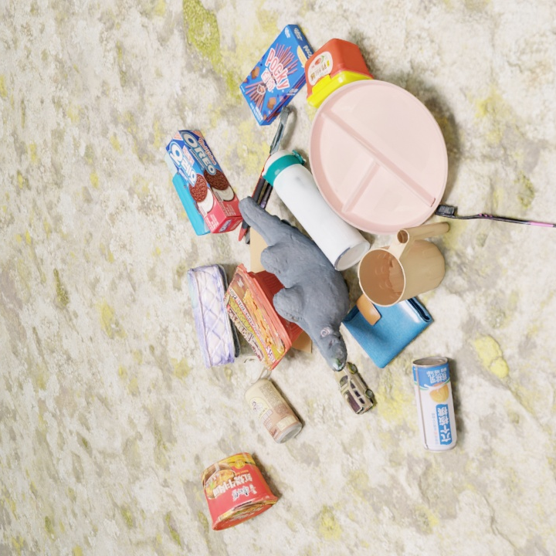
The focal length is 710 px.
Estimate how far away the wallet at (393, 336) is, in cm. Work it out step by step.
Endpoints: (363, 349), (417, 298)
Physical size ~ 11.6 cm
Size in the image = sqrt((417 - 363)**2 + (349 - 298)**2) = 74 px
Depth = focal length * physical size / size in the image = 710 * 11.6 / 74 = 111.3 cm
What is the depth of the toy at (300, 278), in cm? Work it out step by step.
Endpoints: (242, 199), (339, 370)
Physical size ~ 31.5 cm
Size in the image = sqrt((339 - 242)**2 + (370 - 199)**2) = 197 px
Depth = focal length * physical size / size in the image = 710 * 31.5 / 197 = 113.5 cm
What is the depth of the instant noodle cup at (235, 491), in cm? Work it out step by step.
Endpoints: (211, 527), (277, 496)
Physical size ~ 14.3 cm
Size in the image = sqrt((277 - 211)**2 + (527 - 496)**2) = 73 px
Depth = focal length * physical size / size in the image = 710 * 14.3 / 73 = 139.1 cm
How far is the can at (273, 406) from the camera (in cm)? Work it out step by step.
Endpoints: (253, 383), (291, 438)
Physical size ~ 12.5 cm
Size in the image = sqrt((291 - 253)**2 + (438 - 383)**2) = 67 px
Depth = focal length * physical size / size in the image = 710 * 12.5 / 67 = 132.5 cm
